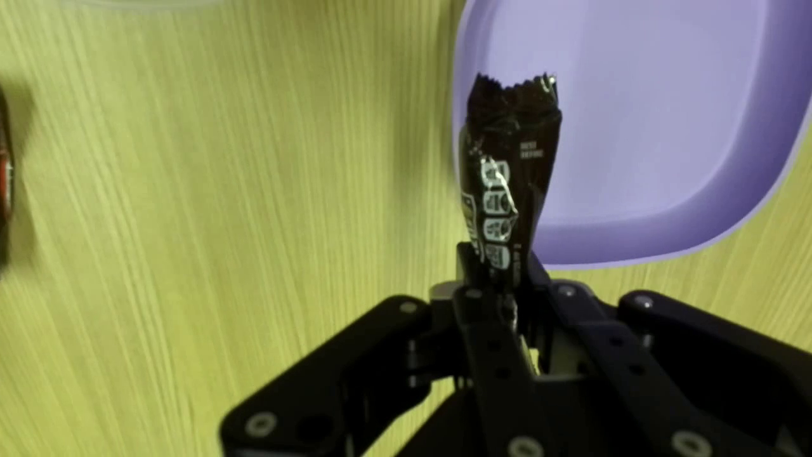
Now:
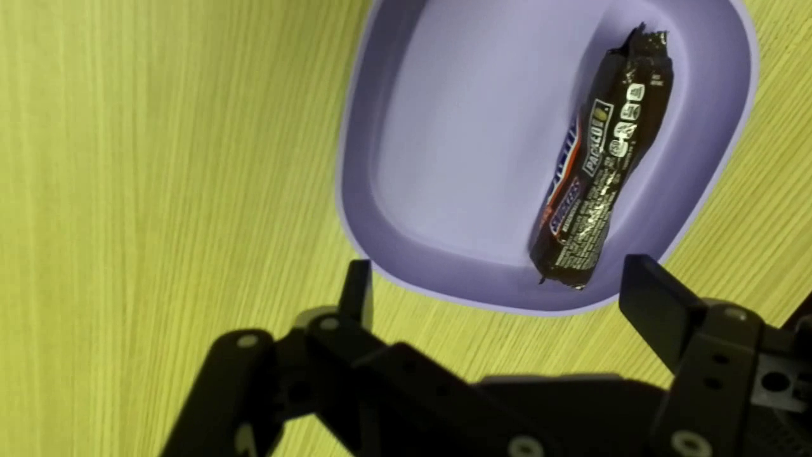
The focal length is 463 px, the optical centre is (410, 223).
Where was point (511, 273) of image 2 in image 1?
[632, 225]
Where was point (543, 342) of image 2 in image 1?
[680, 279]
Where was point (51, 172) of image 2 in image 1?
[219, 261]
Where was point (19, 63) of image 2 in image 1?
[176, 183]
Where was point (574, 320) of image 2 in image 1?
[705, 250]
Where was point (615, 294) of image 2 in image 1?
[745, 215]
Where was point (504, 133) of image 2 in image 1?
[590, 101]
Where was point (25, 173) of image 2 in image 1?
[201, 268]
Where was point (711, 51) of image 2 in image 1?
out of view
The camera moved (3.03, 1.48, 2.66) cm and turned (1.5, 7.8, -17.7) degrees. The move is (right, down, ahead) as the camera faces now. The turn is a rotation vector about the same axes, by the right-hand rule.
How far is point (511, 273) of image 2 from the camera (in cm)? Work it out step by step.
Same point in image 1: (632, 225)
Lens distortion: small
With the camera's turn undone = (632, 225) rotated by (-1.5, -7.8, 17.7) degrees = (548, 291)
Parallax in x = 548 - 511 = 37 px
Pixels from centre = 548 - 410 = 138 px
Depth = (focal length * move right - pixels from centre * move ahead) / parallax = (463 * 3.03 - 138 * 2.66) / 37 = (1402.89 - 367.08) / 37 = 1035.81 / 37 = 28.0 cm
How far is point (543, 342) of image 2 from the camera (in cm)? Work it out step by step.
Same point in image 1: (680, 279)
Lens distortion: small
With the camera's turn undone = (680, 279) rotated by (-1.5, -7.8, 17.7) degrees = (574, 353)
Parallax in x = 574 - 543 = 31 px
Pixels from centre = 574 - 410 = 164 px
Depth = (focal length * move right - pixels from centre * move ahead) / parallax = (463 * 3.03 - 164 * 2.66) / 31 = (1402.89 - 436.24) / 31 = 966.65 / 31 = 31.2 cm
